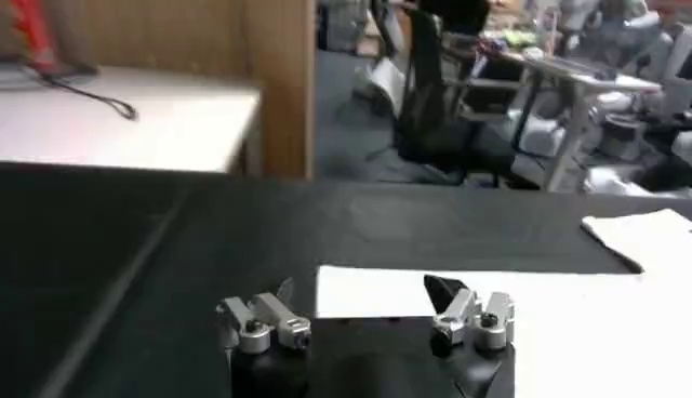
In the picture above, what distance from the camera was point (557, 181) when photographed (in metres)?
1.768

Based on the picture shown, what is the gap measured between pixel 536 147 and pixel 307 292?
2913mm

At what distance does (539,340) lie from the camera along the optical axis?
31.9 centimetres

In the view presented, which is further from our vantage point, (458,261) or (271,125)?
(271,125)

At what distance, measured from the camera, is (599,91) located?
143.2 cm

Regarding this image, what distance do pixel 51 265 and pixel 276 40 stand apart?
810 mm

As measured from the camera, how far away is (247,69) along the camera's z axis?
3.912 feet

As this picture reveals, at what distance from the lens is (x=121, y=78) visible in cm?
95.8

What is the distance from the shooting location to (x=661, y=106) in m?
1.675

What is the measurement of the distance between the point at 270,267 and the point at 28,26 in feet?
3.403

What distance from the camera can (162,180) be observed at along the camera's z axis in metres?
0.503

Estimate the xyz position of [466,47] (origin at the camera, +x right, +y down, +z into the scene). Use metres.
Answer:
(0.768, -0.948, 2.215)

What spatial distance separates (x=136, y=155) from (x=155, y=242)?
26.5 centimetres

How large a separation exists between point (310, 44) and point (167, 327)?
2.430 ft

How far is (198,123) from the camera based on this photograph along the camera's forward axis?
0.723m

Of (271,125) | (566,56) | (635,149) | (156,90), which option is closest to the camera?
(156,90)

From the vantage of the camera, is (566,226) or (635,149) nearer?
(566,226)

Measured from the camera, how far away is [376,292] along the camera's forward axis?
354mm

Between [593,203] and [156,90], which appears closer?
[593,203]

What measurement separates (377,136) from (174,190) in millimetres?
2626

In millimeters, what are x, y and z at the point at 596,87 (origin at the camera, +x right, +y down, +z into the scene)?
(1014, -449, 1419)

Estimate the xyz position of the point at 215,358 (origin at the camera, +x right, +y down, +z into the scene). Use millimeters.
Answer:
(-101, 126, 281)

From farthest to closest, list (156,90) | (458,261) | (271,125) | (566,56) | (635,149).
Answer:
1. (635,149)
2. (566,56)
3. (271,125)
4. (156,90)
5. (458,261)
